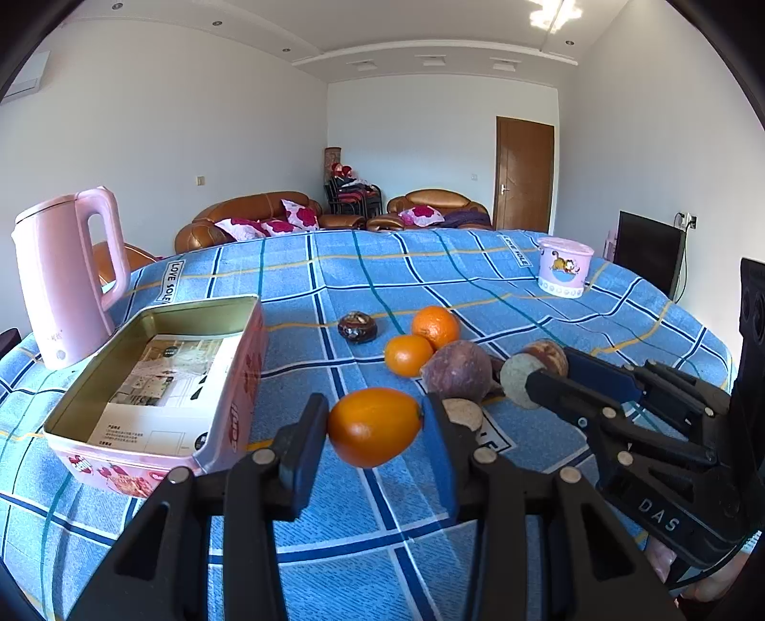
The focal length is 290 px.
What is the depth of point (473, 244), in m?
0.512
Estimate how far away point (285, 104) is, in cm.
288.8
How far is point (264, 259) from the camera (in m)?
0.431
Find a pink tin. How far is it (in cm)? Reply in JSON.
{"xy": [564, 259], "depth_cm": 38.1}
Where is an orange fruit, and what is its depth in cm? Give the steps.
Location: (373, 423)
Opposite edges: (332, 445), (417, 402)
Apparent size = √((417 - 332)² + (445 - 402)²) = 95 px
True size ≈ 3.8 cm
Distance from the camera = focal length × true size / apparent size = 290 × 3.8 / 95 = 11.6 cm
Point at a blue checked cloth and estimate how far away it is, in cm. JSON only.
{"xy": [376, 548], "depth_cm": 11.1}
